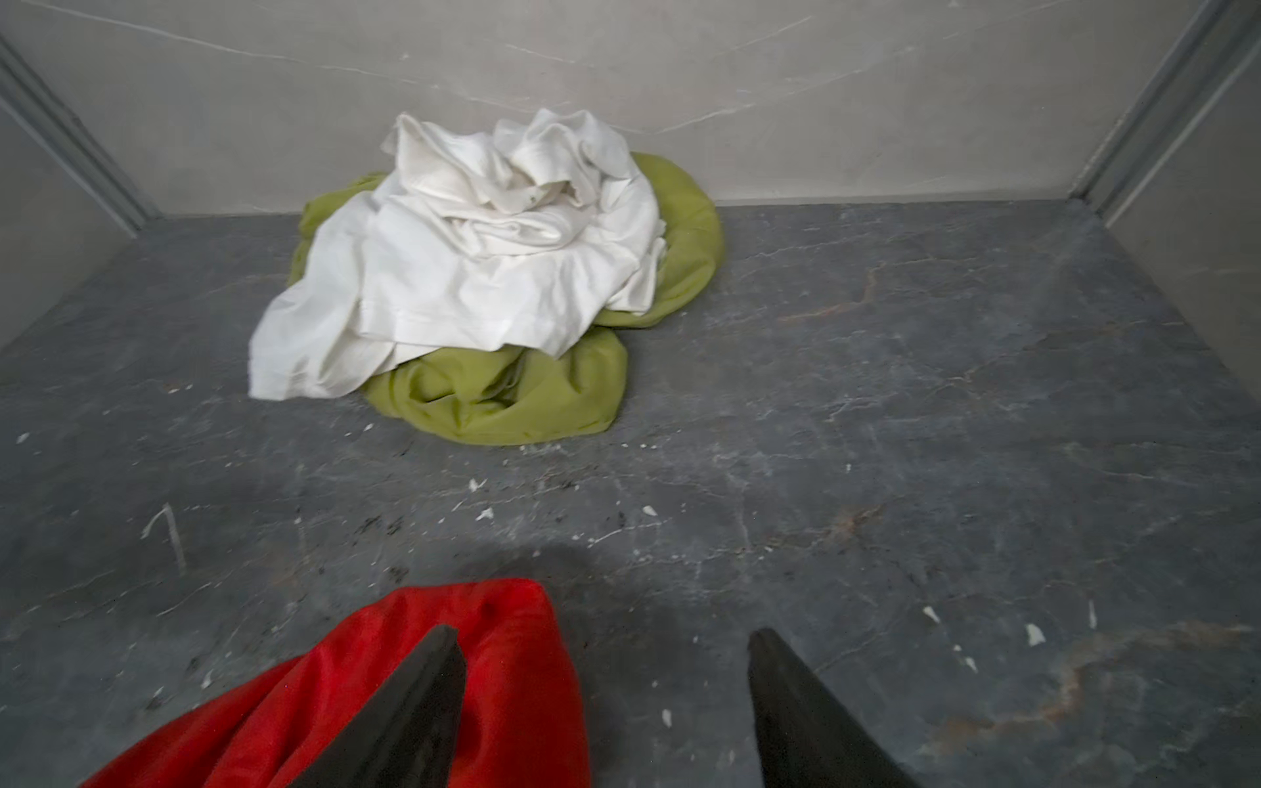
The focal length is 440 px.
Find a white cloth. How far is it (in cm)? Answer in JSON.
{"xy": [506, 234], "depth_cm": 29.4}
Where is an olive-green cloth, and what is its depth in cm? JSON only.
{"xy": [509, 395], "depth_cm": 32.1}
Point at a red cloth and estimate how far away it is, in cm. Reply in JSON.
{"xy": [243, 743], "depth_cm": 16.3}
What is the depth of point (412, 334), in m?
0.28
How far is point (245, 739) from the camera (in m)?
0.16
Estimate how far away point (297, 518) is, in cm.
31.7
